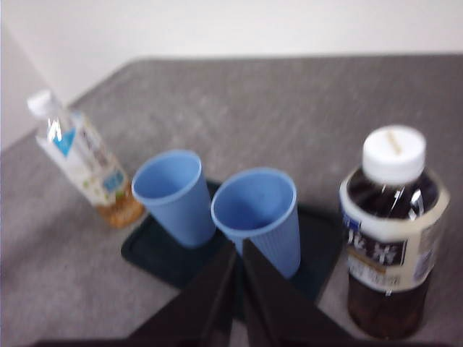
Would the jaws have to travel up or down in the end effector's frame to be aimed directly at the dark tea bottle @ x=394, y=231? down
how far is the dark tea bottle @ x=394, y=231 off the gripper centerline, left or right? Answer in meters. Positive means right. +0.088
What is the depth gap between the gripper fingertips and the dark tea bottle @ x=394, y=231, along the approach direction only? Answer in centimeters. 5.6
